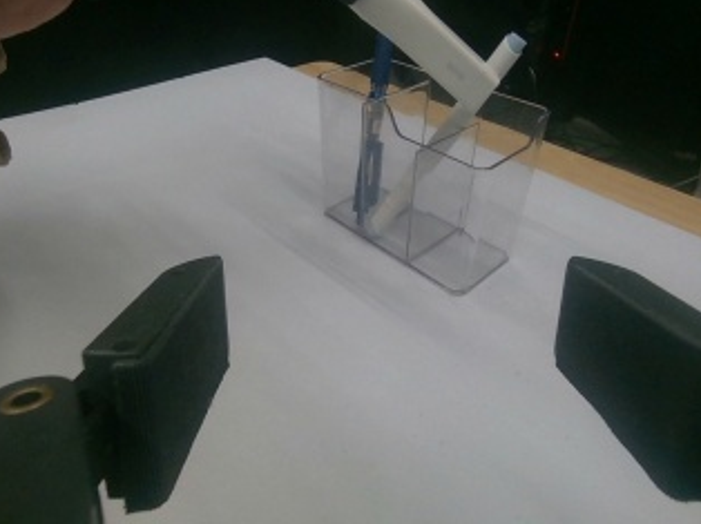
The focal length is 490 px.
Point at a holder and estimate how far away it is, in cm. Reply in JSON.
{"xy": [429, 197], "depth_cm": 27.0}
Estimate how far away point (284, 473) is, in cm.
20.6
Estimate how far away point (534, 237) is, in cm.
34.1
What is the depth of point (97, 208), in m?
0.367
